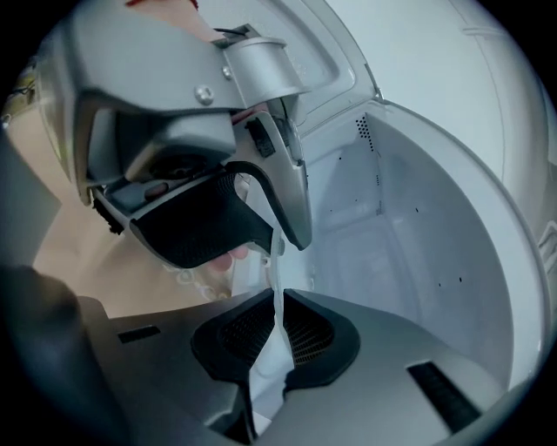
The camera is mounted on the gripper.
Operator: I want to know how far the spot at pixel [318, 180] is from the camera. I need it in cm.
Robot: 23.3
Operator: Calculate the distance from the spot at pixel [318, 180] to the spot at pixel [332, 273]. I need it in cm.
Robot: 23.0
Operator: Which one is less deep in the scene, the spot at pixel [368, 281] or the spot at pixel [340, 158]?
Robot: spot at pixel [340, 158]
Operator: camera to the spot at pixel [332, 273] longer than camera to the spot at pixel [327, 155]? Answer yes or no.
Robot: Yes
